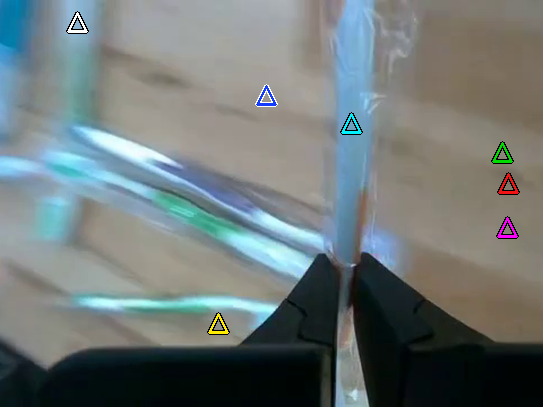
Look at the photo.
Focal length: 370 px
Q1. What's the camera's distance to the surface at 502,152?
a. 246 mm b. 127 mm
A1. b

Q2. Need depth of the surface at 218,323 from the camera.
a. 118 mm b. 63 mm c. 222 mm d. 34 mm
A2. c

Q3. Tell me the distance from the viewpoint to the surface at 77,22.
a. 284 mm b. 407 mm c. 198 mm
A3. c

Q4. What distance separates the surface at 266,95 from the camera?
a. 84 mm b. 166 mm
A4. b

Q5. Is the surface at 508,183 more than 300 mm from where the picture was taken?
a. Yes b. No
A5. b

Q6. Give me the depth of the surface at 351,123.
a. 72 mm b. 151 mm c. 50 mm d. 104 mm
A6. b

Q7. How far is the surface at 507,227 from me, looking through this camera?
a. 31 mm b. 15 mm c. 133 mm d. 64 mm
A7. c

